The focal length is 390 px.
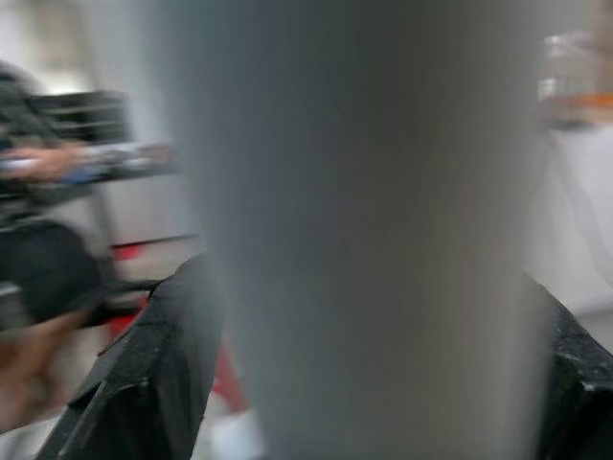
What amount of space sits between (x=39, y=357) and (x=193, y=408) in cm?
99.8

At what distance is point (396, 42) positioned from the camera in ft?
0.131

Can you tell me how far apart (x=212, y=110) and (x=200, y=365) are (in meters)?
0.048

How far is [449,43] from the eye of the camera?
40mm

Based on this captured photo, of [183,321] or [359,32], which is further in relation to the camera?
[183,321]

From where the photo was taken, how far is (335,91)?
1.66 inches

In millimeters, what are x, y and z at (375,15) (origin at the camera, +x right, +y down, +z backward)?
(7, -22, -40)

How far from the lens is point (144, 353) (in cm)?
6.1

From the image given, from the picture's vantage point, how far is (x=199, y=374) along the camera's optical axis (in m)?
0.073

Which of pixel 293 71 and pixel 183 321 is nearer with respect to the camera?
pixel 293 71

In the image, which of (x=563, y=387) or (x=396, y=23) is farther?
(x=563, y=387)

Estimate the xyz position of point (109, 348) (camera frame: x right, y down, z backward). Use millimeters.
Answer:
(-33, 20, -64)

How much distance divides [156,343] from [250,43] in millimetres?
47

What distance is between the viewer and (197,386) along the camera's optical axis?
2.86 inches

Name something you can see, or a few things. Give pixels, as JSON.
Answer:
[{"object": "leg", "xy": [364, 231]}]

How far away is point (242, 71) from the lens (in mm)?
44

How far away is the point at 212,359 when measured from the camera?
0.077m
